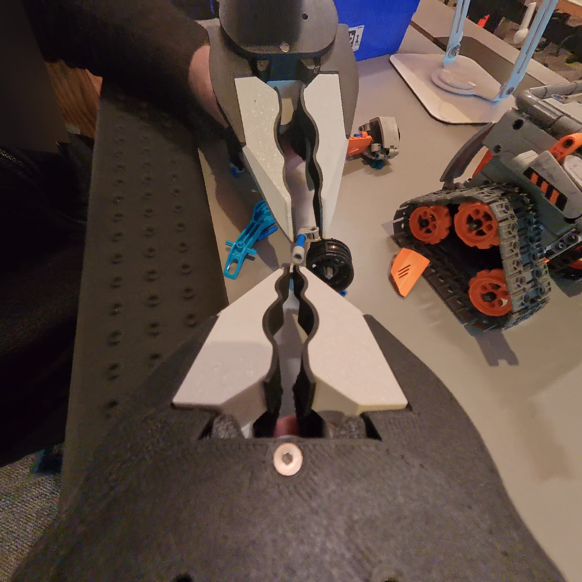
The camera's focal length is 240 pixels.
Q1. Is distance camera to point 416,162 smaller than 30 in? Answer yes or no.
A1. yes

Q2. Is distance camera to the black studded mat at 142,252 smaller than 10 in? Answer yes or no.
A2. yes

Q3. Is distance camera to point 557,213 smaller than 4 in? Answer yes or no.
A3. no

Q4. Is distance camera to point 288,432 smaller than 10 in? Answer yes or no.
A4. yes

Q5. Is distance camera to point 29,434 smaller than 4 in? Answer yes or no.
A5. no

Q6. Is distance camera to point 137,210 smaller than 15 in? Answer yes or no.
A6. yes

Q7. is point 442,411 behind point 347,105 depth-wise
Answer yes or no.
A7. no

Q8. In three-dimensional space, how far apart are point 288,432 and the black studded mat at 142,252? I need it in inches. Tell me briefly.
A8. Around 6.7 in.

